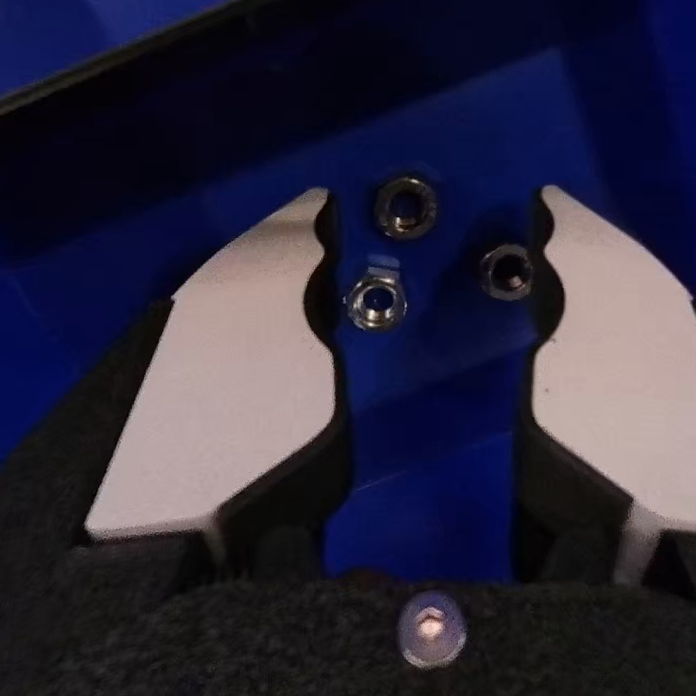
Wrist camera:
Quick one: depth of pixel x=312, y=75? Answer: 135mm
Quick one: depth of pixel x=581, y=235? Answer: 99mm
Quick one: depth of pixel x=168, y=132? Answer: 145mm
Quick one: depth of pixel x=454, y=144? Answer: 140mm
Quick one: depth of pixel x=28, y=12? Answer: 134mm
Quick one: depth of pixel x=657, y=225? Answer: 145mm
